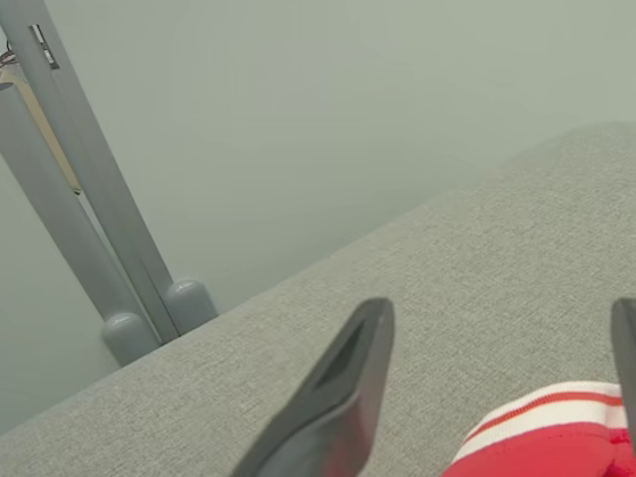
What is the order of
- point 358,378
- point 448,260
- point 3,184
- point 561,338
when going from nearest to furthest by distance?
point 358,378 → point 561,338 → point 448,260 → point 3,184

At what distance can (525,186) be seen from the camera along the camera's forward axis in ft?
1.422

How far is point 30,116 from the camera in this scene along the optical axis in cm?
53.4

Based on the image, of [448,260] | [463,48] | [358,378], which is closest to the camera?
[358,378]

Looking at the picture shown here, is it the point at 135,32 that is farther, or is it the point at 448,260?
the point at 135,32

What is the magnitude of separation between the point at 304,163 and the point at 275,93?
0.083 meters

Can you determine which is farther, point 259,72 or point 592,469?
point 259,72

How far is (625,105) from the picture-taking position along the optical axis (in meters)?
0.944

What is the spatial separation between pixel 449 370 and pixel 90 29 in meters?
0.433

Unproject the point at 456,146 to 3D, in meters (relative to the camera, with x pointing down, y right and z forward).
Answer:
(-0.132, 0.193, 0.776)

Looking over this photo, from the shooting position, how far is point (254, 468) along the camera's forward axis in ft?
0.236

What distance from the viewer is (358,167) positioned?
27.98 inches

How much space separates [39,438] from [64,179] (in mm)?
304

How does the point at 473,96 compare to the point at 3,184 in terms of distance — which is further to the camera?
the point at 473,96

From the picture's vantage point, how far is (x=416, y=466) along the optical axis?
222 mm

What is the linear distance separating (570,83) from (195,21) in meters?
0.580

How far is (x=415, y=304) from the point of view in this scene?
1.063 feet

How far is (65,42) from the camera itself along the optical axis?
530 millimetres

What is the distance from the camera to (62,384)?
0.614m

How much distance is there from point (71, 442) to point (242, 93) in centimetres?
40.1

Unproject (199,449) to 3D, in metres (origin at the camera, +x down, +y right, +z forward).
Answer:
(0.095, -0.052, 0.265)

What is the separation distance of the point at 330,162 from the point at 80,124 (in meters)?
0.252

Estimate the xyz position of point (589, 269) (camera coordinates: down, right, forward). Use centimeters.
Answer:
(1.8, 16.6, 31.6)
